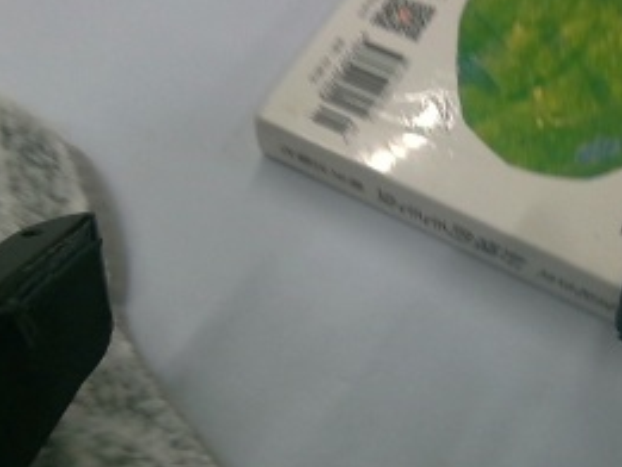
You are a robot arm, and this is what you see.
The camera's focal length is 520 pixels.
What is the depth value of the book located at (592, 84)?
0.132 meters
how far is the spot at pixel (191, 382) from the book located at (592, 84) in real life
0.126 meters
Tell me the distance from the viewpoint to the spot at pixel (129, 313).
0.130 meters
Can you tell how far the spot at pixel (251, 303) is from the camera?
0.129 meters
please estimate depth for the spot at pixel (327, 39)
0.142 meters
